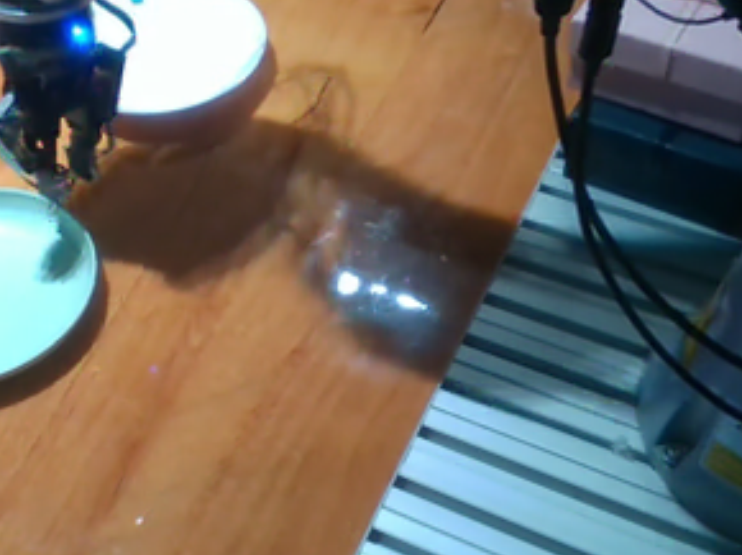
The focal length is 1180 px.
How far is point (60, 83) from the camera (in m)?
0.876
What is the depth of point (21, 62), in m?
0.831
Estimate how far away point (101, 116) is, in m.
0.933
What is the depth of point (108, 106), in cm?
92.9
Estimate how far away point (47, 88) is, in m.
0.867
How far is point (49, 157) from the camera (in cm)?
89.8
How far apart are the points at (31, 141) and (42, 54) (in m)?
0.099
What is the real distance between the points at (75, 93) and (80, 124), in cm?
4.7
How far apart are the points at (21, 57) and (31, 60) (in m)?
0.008
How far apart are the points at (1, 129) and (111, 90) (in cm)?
11.0
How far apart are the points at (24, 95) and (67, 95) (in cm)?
4.4
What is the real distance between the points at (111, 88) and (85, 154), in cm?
5.9
